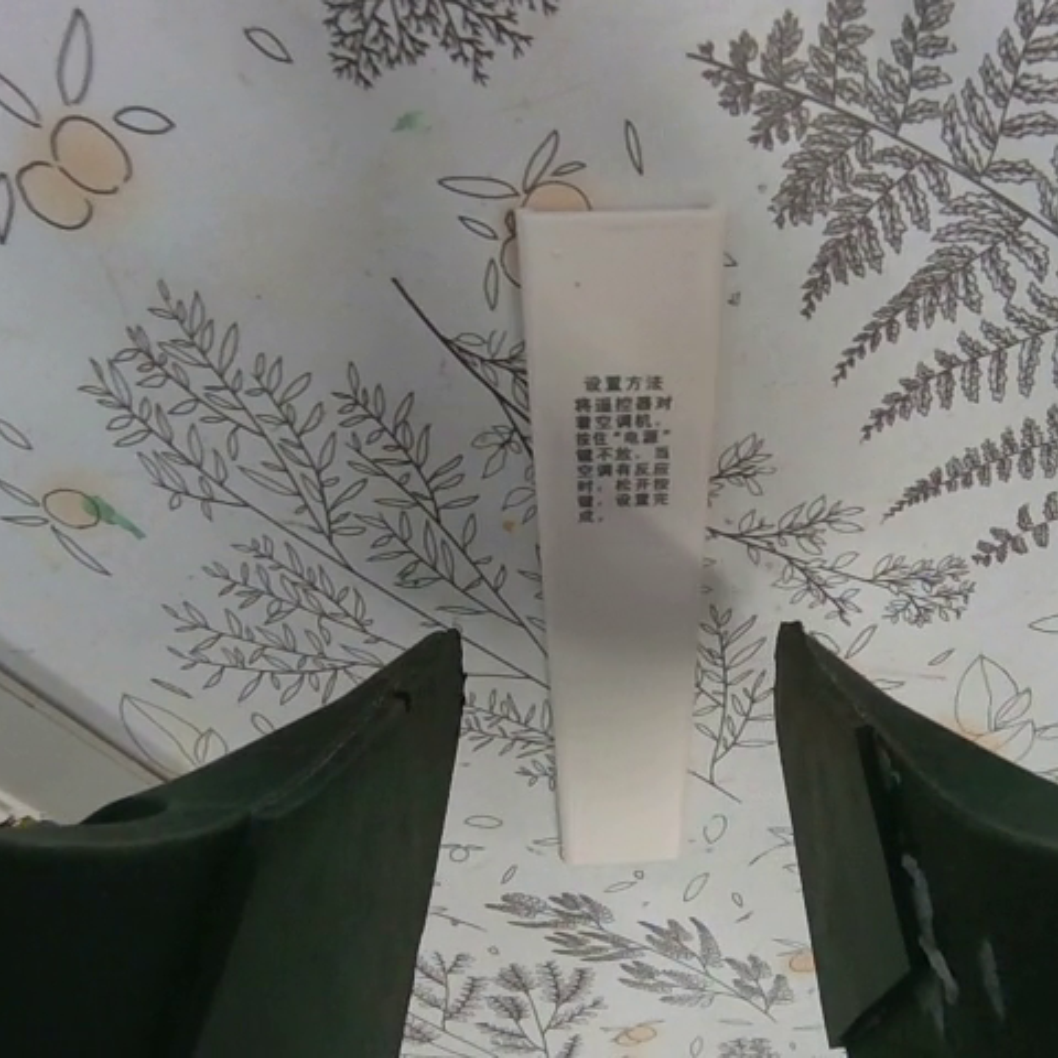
Could you tell me whether the white strip at [622, 287] would fit into a gap 0.5 inches wide? Reply YES or NO.
NO
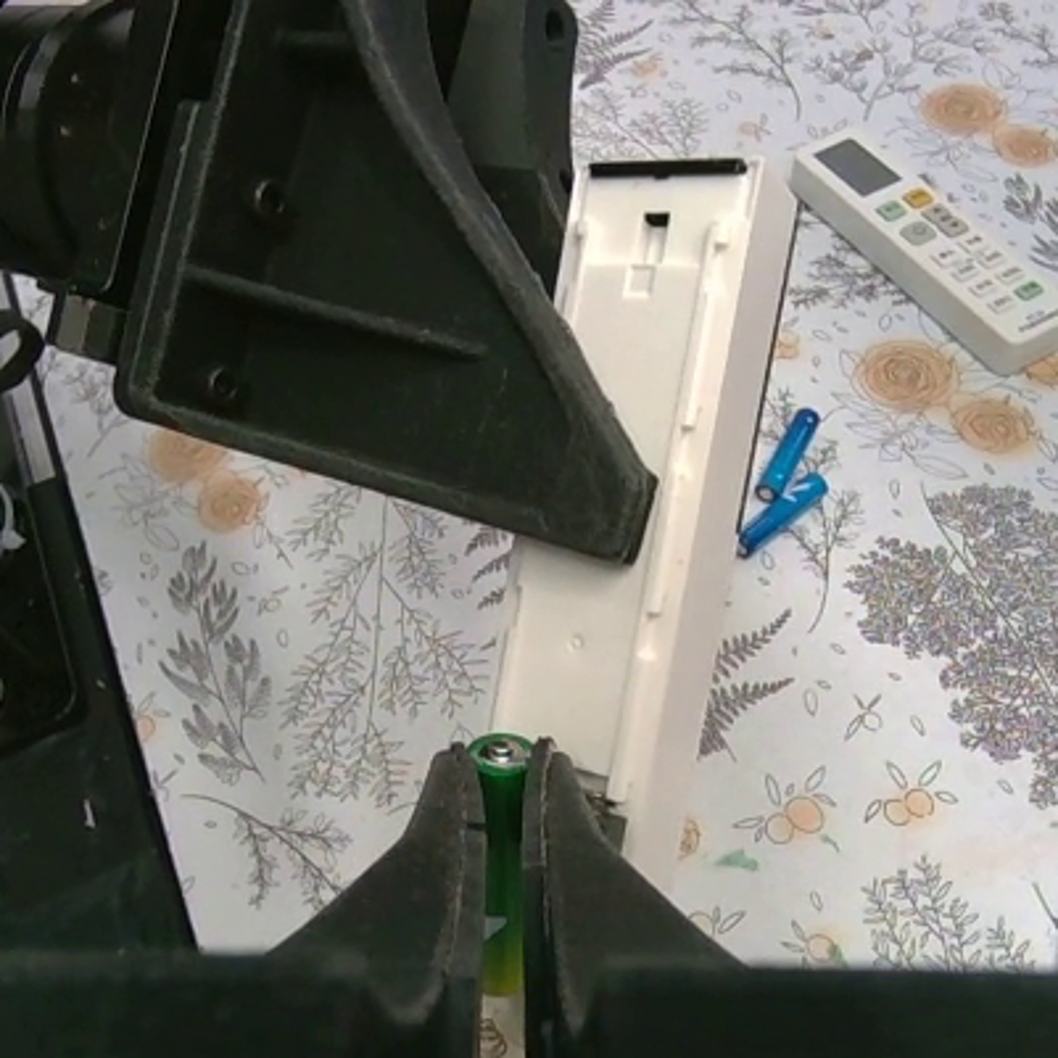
Could you tell me whether the white remote control at [985, 296] would fit into a gap 3 inches wide? Reply YES or NO.
YES
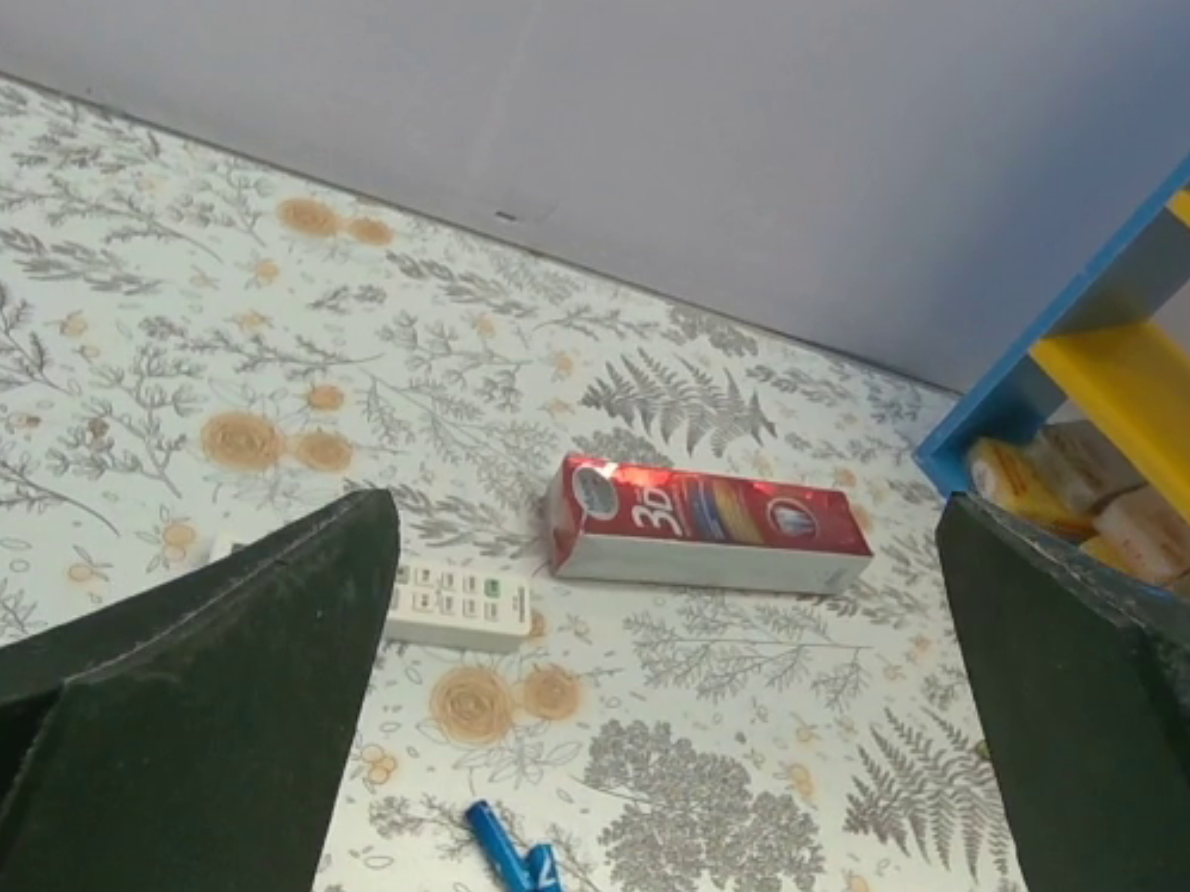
Could you tell me whether the red carton at [626, 521] would fit into a gap 1.1 inches wide? Reply YES or NO.
NO
